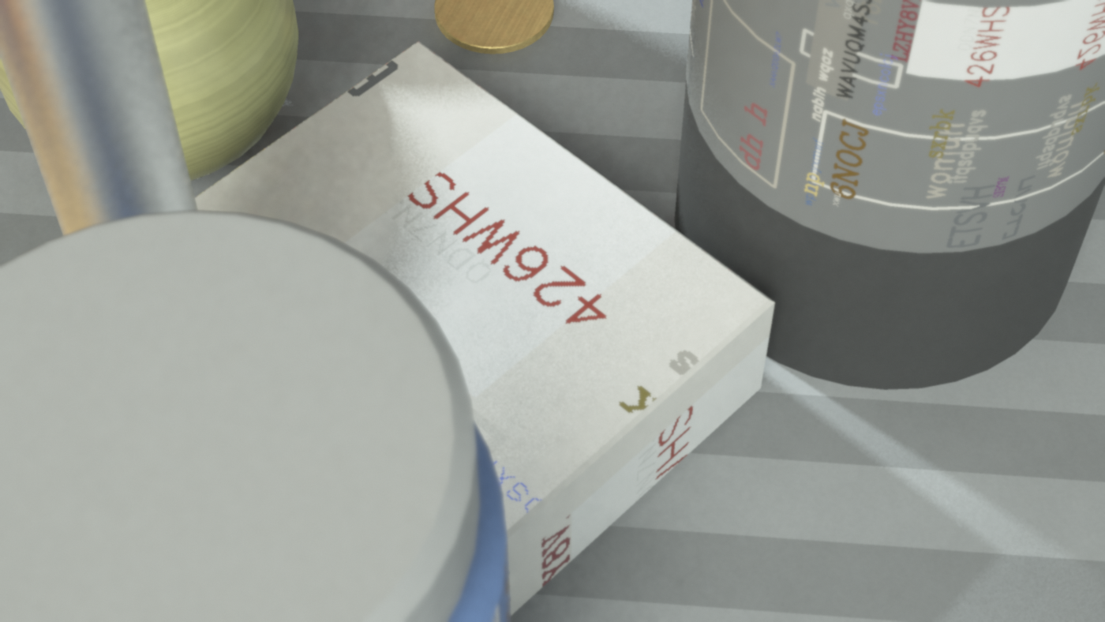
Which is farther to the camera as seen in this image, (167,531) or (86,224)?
(86,224)

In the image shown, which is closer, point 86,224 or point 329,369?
point 329,369

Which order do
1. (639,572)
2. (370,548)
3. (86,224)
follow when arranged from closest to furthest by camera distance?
(370,548), (86,224), (639,572)

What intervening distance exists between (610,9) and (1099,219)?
0.110m

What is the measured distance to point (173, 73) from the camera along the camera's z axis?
313 millimetres

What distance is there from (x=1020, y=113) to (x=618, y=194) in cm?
7.6

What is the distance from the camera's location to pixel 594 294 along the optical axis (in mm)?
302

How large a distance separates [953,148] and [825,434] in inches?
2.65

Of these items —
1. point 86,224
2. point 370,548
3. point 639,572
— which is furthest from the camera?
point 639,572

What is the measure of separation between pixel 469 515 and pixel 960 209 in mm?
138

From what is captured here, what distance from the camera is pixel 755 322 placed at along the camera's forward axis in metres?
0.301

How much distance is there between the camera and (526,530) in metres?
0.279

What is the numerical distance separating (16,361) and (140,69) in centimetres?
6.0

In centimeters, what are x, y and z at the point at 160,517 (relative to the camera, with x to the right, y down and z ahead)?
(-3.6, 1.9, 16.6)

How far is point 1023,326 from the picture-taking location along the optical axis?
1.053 ft

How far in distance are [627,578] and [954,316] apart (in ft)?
0.235

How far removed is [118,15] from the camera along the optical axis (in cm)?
21.5

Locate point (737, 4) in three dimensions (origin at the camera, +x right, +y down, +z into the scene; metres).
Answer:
(0.028, -0.047, 0.274)

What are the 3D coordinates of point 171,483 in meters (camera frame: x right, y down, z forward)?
(-0.036, 0.016, 0.168)

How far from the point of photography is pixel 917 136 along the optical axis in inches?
10.62

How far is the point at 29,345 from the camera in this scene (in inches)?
6.97

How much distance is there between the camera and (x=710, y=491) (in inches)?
12.26
